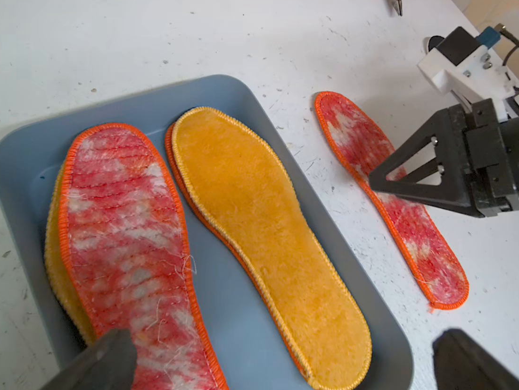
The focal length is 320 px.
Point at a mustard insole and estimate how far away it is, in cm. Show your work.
Pixel: (260, 227)
Edge pixels: (188, 112), (364, 378)
Size in the image = sqrt((364 - 188)^2 + (378 - 112)^2) = 319 px
True size: about 23.4 cm
Depth = focal length * true size / size in the image = 320 * 23.4 / 319 = 23.5 cm
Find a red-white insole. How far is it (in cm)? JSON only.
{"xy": [128, 227], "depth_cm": 20.9}
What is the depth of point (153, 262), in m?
0.20
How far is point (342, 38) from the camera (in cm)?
42.8
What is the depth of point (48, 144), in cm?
21.8
